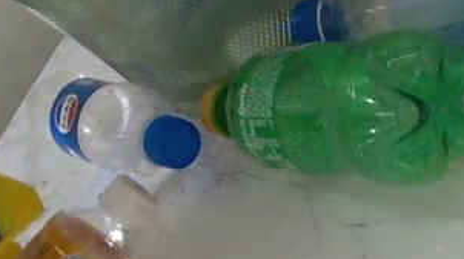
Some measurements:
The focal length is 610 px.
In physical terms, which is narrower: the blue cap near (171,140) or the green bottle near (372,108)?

The blue cap.

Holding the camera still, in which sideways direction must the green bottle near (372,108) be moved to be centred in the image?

Left.

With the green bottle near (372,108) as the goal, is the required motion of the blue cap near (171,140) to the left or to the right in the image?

Right.

